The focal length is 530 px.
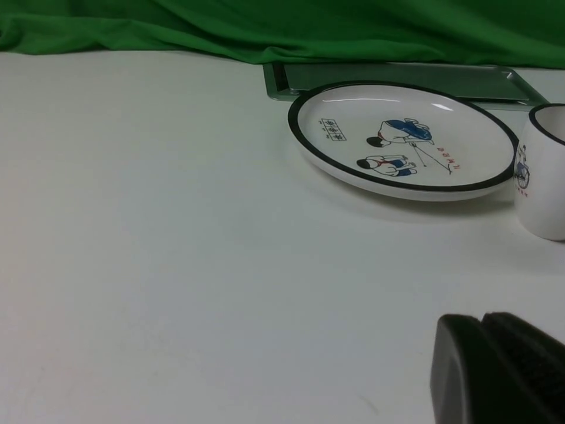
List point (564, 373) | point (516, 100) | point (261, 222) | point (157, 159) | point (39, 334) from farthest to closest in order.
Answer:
point (516, 100) > point (157, 159) > point (261, 222) > point (39, 334) > point (564, 373)

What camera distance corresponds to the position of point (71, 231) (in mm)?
328

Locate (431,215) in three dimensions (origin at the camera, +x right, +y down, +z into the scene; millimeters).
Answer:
(106, 2, 380)

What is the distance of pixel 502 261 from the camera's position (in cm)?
34.6

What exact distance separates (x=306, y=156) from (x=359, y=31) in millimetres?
275

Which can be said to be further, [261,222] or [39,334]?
[261,222]

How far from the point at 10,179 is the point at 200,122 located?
0.16m

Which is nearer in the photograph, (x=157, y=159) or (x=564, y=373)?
(x=564, y=373)

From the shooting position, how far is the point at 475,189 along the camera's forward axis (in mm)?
368

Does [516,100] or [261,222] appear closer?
[261,222]

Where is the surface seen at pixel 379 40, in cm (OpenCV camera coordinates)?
(10.9, -19.4, 60.7)

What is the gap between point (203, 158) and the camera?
1.354 feet

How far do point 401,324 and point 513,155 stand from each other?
19.9 centimetres

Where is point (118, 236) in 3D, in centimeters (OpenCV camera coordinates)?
(-10.2, 1.5, 32.8)

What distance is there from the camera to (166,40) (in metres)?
0.58

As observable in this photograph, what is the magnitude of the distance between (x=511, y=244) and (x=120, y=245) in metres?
0.26

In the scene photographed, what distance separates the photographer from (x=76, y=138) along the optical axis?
0.42 m

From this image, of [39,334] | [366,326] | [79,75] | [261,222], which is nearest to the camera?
[39,334]

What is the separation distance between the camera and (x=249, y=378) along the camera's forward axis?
254 mm

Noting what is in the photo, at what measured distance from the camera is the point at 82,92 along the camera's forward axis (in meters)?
0.49

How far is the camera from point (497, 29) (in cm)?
62.6

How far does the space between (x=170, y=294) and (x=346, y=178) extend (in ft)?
0.50

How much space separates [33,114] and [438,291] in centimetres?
34.9
